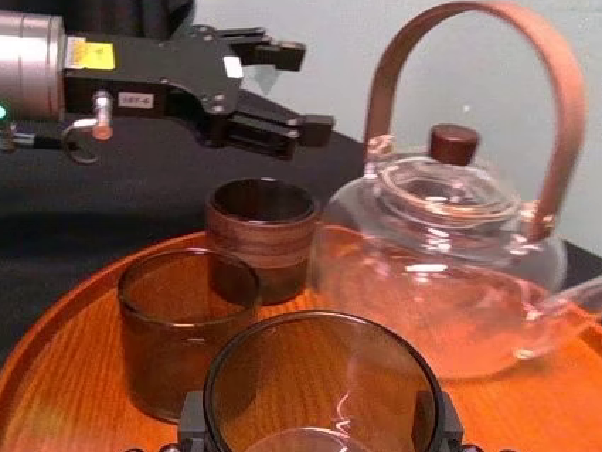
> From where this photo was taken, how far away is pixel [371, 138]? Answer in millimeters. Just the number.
347
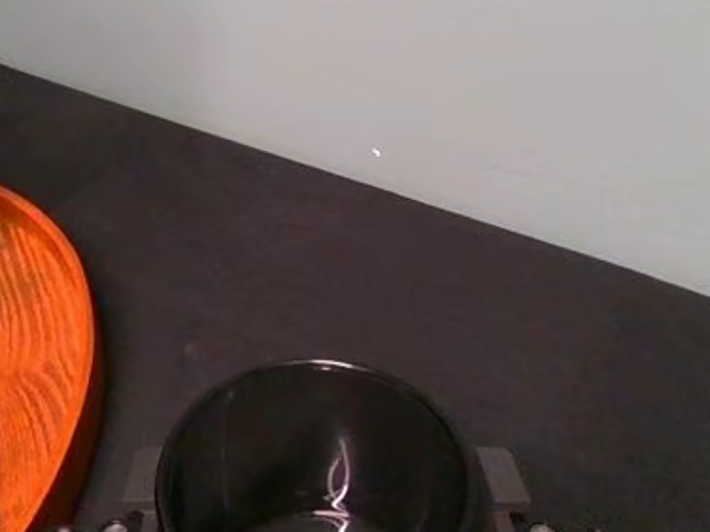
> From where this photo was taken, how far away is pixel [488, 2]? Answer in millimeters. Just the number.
315
